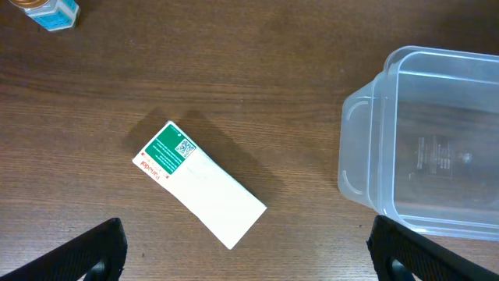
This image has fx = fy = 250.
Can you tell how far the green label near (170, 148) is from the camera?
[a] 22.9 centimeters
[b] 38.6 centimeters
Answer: a
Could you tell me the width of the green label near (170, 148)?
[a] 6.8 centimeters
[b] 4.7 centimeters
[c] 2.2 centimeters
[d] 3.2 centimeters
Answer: d
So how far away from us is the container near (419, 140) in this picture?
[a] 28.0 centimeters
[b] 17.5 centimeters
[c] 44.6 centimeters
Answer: a
